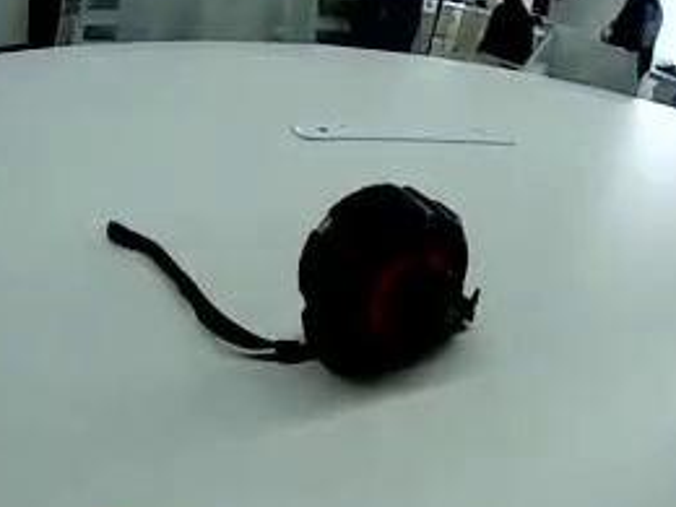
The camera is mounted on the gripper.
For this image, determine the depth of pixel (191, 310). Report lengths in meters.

0.302 m

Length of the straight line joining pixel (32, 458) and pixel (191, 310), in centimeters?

12.7 cm

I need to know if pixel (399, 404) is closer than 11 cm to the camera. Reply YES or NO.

NO

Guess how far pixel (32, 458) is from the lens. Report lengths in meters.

0.199 m

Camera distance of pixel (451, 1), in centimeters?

364.7 cm

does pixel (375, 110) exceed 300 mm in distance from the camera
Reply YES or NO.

YES

